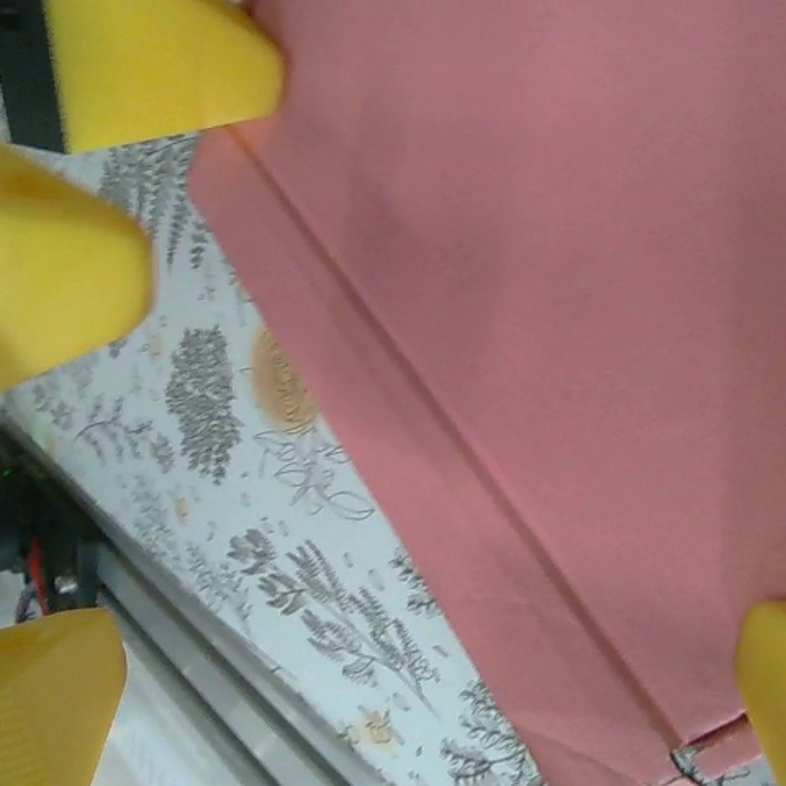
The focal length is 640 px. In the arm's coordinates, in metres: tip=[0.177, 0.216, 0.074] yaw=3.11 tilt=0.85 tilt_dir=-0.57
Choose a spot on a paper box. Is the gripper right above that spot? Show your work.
Paper box: pixel (634, 328)
Going straight down, the gripper lands at: (550, 582)
Error right in the image: about 0.016 m
Error up in the image: about 0.045 m
Image right, in the arm's axes = (cos(yaw), sin(yaw)) = (cos(3.11), sin(3.11)) = (-1.000, 0.032)
Image up, in the arm's axes = (-sin(yaw), cos(yaw)) = (-0.032, -1.000)
Move = error right * image right + error up * image up = 0.016 * (-1.000, 0.032) + 0.045 * (-0.032, -1.000) = (-0.017, -0.044) m
Goal = tip + move = (0.177, 0.216) + (-0.017, -0.044) = (0.160, 0.172) m
Length of the move = sqrt((-0.017)^2 + (-0.044)^2) = 0.047 m
Lined up (within 0.02 m)? 0.047 >= 0.02, so no
